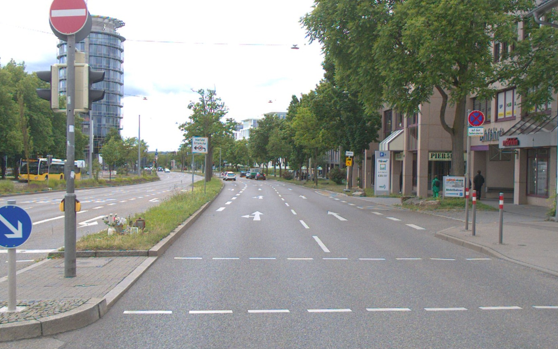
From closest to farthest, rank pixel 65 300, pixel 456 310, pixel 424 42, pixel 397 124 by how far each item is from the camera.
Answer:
pixel 65 300, pixel 456 310, pixel 424 42, pixel 397 124

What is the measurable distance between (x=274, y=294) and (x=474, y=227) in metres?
10.5

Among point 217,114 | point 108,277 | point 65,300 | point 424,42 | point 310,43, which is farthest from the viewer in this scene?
point 217,114

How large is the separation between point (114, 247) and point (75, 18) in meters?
4.15

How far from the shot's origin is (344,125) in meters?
50.1

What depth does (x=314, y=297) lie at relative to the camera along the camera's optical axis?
729 cm

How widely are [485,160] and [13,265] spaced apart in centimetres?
3319

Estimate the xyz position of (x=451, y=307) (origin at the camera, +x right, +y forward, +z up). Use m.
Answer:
(2.00, 6.80, -1.47)

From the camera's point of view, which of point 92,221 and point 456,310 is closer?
point 456,310

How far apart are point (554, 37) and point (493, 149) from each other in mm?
10270

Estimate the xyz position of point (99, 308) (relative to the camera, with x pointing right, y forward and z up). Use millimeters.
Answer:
(-1857, 6044, -1328)

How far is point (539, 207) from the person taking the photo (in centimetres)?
2719

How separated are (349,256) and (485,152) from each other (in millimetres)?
29380

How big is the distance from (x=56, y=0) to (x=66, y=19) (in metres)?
0.31

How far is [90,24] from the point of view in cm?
840

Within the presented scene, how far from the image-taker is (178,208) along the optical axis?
22141 mm

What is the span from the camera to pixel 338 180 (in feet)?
231

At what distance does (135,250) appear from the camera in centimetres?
1058

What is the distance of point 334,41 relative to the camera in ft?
86.2

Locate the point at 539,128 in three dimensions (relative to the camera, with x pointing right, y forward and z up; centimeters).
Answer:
(1199, 2691, 200)

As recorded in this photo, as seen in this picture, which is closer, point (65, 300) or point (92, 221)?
point (65, 300)

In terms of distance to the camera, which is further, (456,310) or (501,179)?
(501,179)

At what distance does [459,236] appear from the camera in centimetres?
1416
